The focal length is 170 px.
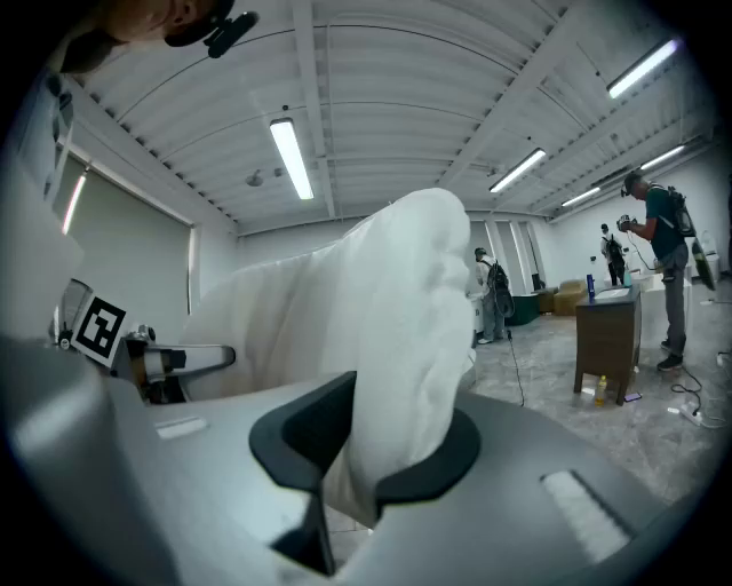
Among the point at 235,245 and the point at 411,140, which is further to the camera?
the point at 235,245

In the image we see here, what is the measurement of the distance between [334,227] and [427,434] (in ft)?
11.653

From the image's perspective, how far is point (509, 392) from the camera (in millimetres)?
1262

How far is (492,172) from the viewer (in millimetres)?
1910

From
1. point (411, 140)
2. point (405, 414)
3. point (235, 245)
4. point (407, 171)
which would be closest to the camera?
point (405, 414)

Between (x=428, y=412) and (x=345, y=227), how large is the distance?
353.0 cm

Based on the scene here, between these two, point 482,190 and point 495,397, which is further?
point 482,190

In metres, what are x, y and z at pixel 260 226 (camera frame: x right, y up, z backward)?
(-2.134, 1.262, -2.959)

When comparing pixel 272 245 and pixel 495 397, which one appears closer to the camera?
pixel 495 397

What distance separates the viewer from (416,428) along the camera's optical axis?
0.078 metres

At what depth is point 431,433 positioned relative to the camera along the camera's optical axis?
0.077 meters

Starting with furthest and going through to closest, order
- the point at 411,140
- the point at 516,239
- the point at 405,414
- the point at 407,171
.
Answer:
the point at 516,239, the point at 407,171, the point at 411,140, the point at 405,414

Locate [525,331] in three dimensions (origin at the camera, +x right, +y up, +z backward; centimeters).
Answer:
(297.0, -78.0, -257.1)

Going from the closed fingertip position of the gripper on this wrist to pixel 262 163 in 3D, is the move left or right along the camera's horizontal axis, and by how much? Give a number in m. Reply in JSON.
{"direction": "left", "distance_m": 1.333}

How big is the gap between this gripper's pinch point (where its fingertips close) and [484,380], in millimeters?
2211

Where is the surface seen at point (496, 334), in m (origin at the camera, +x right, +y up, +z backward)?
(2.369, -0.824, -2.724)

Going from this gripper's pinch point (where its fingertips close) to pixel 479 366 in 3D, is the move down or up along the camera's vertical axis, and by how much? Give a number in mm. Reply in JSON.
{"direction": "down", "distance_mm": 950}

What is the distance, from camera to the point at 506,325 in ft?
10.303

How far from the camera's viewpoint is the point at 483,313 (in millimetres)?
2849

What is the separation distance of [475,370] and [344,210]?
328.4cm

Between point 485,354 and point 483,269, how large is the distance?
1.441 m

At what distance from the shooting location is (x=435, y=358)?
3.34 inches

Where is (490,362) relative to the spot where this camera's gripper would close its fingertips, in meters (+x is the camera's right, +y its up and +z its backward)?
(1.656, -0.928, -1.868)

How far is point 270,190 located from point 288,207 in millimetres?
586

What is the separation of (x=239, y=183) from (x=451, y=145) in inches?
118.40

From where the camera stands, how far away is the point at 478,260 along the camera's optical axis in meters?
2.960

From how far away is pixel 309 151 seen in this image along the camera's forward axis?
1722mm
